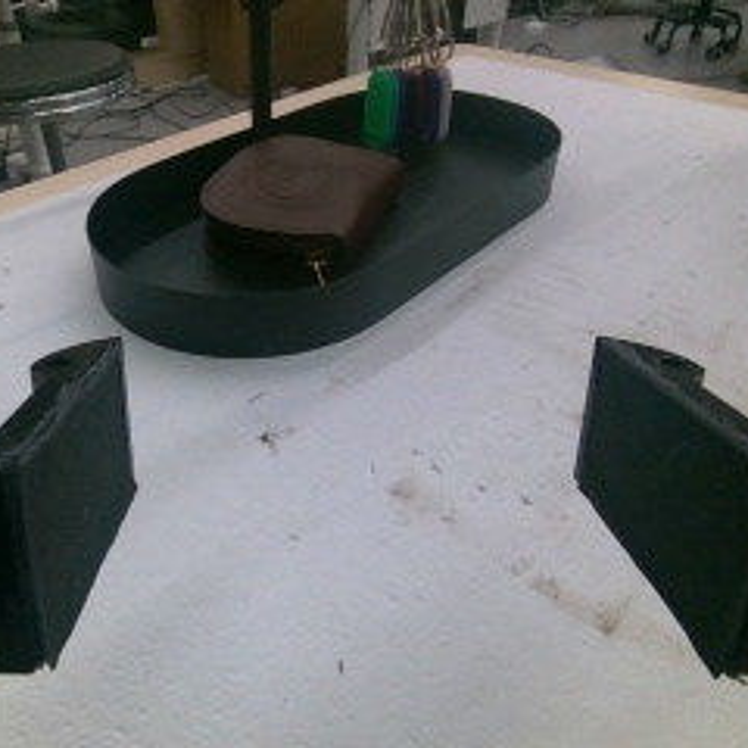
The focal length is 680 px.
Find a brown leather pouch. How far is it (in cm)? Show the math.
Position in the image: (297, 194)
Edge pixels: (201, 193), (383, 219)
Size in pixels = √((383 - 201)² + (219 - 193)²) = 184 px
Actual size ≈ 9.1 cm
Distance = focal length × actual size / size in pixels = 680 × 9.1 / 184 = 33.6 cm
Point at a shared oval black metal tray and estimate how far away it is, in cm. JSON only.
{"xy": [197, 306], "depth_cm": 26.5}
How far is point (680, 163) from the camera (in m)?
0.426
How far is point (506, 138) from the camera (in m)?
0.432
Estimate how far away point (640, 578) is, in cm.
19.4
